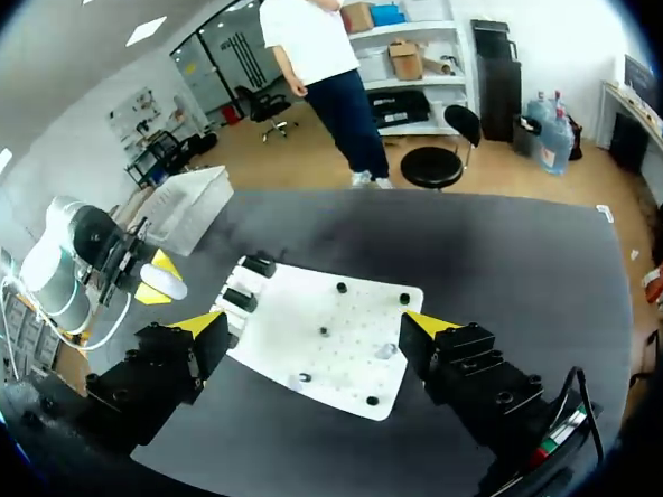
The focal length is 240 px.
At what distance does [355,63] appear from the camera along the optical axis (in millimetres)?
847

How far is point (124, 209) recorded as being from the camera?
7.445 feet

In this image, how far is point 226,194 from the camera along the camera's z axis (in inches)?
21.60

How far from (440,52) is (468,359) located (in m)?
2.14

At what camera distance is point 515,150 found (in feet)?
4.46

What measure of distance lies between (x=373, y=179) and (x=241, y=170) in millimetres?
1687

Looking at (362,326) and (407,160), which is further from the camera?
(407,160)

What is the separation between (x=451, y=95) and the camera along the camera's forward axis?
4.588ft

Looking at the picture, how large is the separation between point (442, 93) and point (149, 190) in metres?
3.34

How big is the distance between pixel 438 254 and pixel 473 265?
0.05m

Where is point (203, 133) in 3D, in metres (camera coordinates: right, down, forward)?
(-2.555, -2.267, 3.830)

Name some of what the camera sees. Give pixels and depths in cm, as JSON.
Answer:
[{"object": "board", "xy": [336, 343], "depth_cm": 25.9}]

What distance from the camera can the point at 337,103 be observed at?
0.97 m

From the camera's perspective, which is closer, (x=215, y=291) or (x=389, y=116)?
(x=215, y=291)

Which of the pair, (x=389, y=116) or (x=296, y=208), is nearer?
(x=296, y=208)

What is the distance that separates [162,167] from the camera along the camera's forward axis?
8.141 ft

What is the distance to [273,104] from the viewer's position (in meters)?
2.34

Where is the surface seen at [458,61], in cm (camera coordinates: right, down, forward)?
(97.5, -136.4, 115.1)
